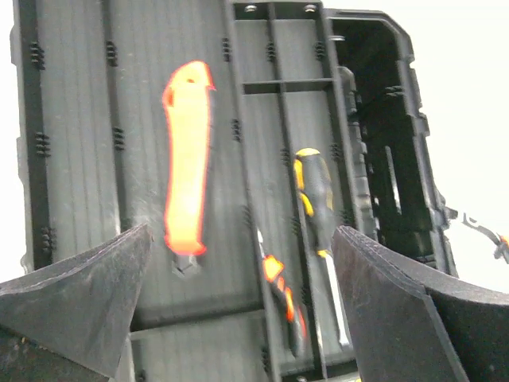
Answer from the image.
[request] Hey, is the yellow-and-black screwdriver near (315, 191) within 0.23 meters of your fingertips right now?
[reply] Yes
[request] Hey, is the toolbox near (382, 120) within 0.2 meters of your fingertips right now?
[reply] No
